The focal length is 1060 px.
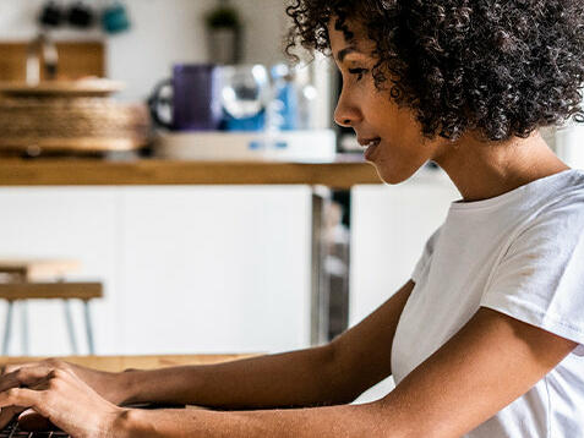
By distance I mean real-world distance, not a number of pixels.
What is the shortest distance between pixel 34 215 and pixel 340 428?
212cm

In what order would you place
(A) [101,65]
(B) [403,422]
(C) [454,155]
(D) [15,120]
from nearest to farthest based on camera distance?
(B) [403,422]
(C) [454,155]
(D) [15,120]
(A) [101,65]

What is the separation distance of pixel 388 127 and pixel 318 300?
1.53m

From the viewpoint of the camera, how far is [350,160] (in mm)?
2440

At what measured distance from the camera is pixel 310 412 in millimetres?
887

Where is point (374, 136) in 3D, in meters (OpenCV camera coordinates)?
(0.08, -0.08, 1.03)

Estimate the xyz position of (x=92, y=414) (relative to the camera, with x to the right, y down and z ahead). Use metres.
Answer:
(-0.16, 0.16, 0.87)

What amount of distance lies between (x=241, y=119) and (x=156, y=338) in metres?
0.64

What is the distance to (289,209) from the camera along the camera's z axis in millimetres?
2850

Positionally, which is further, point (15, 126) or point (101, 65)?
point (101, 65)

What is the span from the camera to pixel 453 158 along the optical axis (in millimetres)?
1066

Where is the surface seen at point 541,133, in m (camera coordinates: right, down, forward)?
(0.25, -0.09, 1.09)

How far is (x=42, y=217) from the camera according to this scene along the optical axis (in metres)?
2.85

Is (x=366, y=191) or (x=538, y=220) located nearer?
(x=538, y=220)

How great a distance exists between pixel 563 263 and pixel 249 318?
2014 millimetres

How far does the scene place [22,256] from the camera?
2.88 meters

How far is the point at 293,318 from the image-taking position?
9.45 feet

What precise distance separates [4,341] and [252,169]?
0.92 metres

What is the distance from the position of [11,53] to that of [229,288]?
4.48 meters

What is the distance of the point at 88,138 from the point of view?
263cm

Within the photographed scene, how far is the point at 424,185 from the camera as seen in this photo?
2.83 m

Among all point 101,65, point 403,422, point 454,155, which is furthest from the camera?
point 101,65
